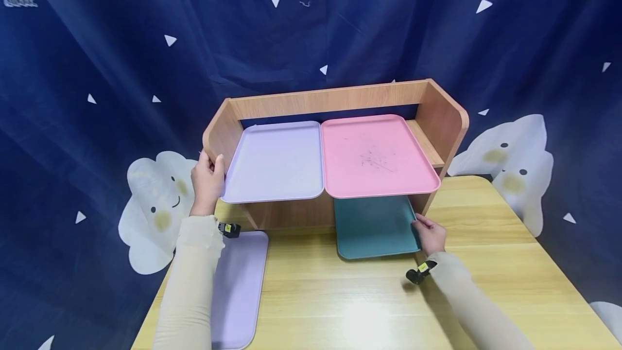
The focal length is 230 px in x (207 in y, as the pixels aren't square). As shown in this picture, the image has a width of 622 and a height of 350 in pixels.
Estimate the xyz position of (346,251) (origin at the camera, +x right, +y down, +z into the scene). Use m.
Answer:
(0.090, 0.229, 0.610)

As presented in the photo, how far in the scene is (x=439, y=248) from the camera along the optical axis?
1.703ft

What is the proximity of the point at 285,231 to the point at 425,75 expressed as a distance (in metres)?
0.589

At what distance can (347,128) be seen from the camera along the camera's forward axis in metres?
0.610

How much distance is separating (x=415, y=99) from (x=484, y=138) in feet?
0.969

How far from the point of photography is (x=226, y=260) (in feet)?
2.108

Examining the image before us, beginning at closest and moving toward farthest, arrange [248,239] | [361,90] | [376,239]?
1. [361,90]
2. [376,239]
3. [248,239]

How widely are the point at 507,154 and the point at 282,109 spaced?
0.710 meters

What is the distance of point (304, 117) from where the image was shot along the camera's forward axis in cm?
63.7

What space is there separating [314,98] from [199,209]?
0.379 meters

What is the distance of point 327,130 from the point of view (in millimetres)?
610

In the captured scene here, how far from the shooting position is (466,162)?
2.461 feet

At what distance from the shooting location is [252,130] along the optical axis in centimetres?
64.0

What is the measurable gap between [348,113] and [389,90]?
0.393ft

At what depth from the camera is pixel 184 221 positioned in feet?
1.304

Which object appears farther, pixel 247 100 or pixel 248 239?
pixel 248 239

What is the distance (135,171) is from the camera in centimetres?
56.4

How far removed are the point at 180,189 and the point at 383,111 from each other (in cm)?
65.6

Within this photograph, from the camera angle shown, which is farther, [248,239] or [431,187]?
[248,239]

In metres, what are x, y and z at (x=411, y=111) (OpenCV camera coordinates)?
(0.259, -0.185, 0.603)

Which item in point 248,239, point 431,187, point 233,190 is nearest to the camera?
point 431,187

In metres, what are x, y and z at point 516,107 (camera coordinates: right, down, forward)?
(0.535, -0.196, 0.599)
